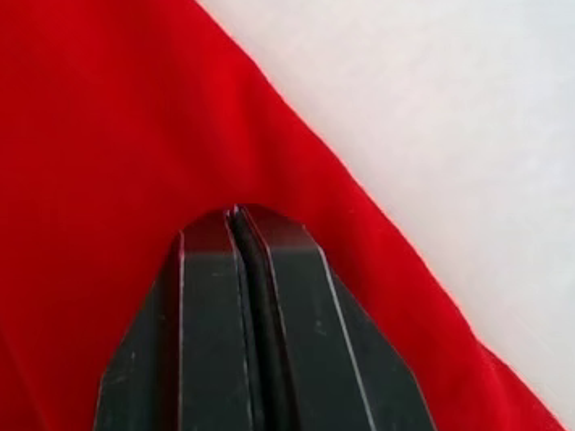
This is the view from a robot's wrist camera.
How far is pixel 123,399 from me, looking through this camera (millimetres)? Number only.
60

distance camera pixel 212,138
Answer in millimetres. Number only.
101

Tell me the distance between pixel 167,112 and pixel 189,259. Answer in millimetres. Number only.
37

